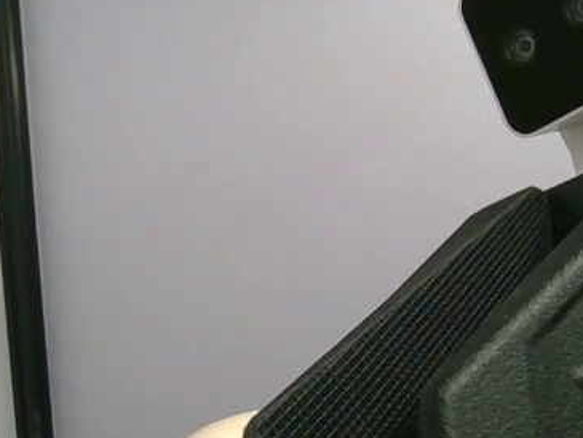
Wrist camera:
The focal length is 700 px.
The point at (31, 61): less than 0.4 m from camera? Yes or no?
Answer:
no
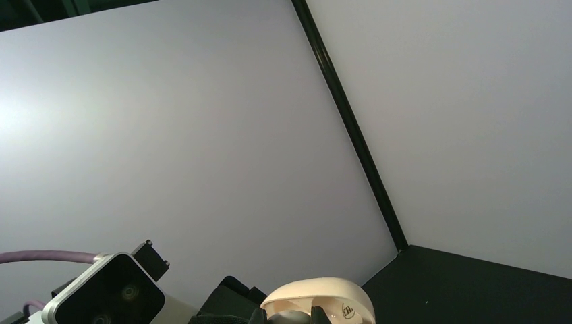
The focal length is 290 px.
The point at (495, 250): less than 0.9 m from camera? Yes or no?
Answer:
yes
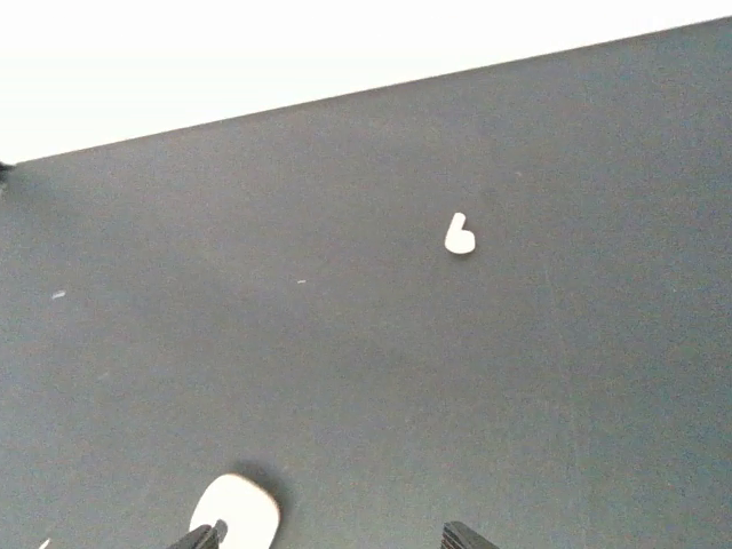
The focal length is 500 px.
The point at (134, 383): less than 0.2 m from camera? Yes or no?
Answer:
no
